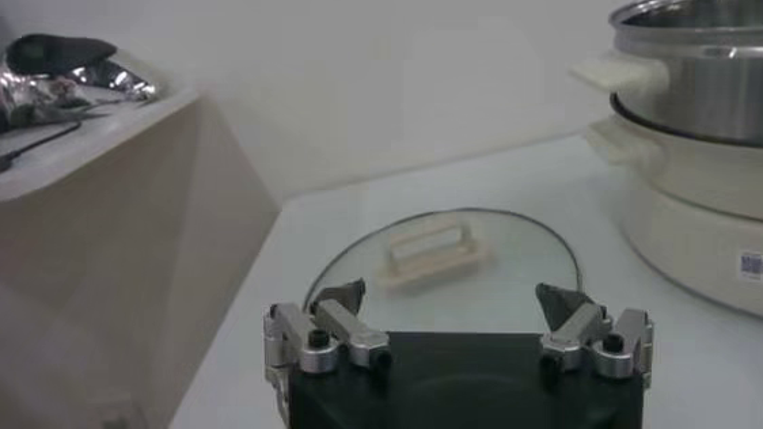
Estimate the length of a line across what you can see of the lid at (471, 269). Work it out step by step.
True size: about 27.8 cm
Edges: (327, 267), (579, 271)
Size in pixels = sqrt((579 - 327)^2 + (271 - 267)^2) = 252 px
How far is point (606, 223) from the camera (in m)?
0.493
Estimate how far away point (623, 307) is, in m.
0.382
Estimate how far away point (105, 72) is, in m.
0.576
